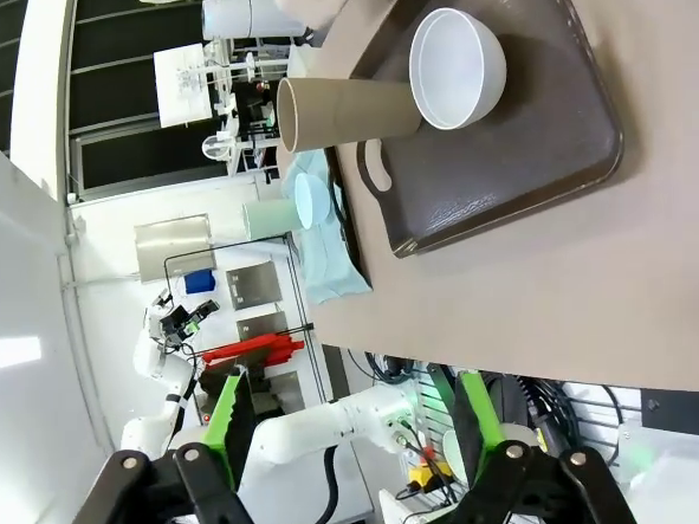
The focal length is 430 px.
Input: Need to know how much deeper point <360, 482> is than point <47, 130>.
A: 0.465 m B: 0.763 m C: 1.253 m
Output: B
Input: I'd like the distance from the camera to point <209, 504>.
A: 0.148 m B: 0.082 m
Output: B
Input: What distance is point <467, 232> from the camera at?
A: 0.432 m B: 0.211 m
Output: A
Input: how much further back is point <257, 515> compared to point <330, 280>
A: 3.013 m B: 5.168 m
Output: A
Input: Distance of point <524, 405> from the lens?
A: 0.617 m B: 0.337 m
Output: A
